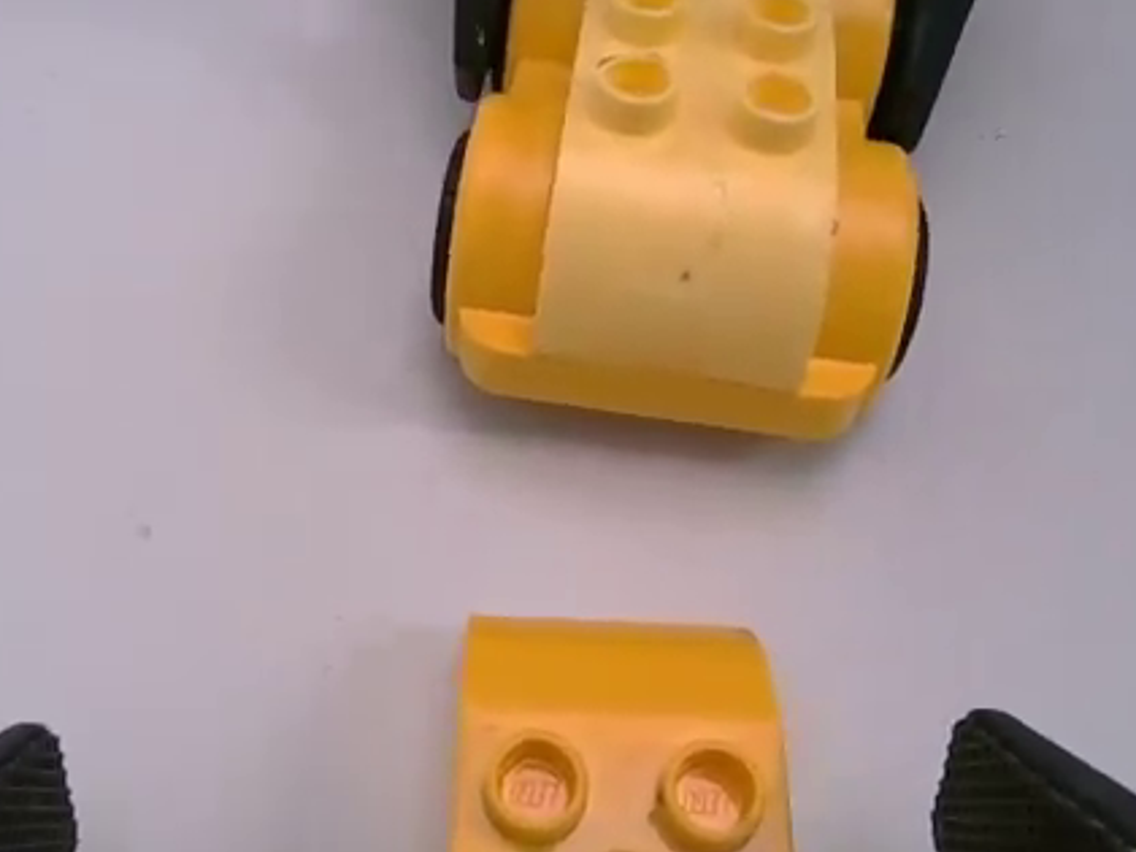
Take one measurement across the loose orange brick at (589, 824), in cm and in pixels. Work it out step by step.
Physical span ≈ 3.1 cm
Edge pixels: (450, 824), (791, 824)
Span in pixels = 791 - 450 = 341 px
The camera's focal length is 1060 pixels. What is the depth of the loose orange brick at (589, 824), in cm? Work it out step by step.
Distance = focal length · physical span / span in pixels = 1060 · 3.1 / 341 = 9.6 cm
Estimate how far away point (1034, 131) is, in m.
0.18
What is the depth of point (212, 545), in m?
0.14
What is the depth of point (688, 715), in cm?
10.1
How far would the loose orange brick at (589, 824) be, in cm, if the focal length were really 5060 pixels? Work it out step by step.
Distance = focal length · physical span / span in pixels = 5060 · 3.1 / 341 = 46.0 cm
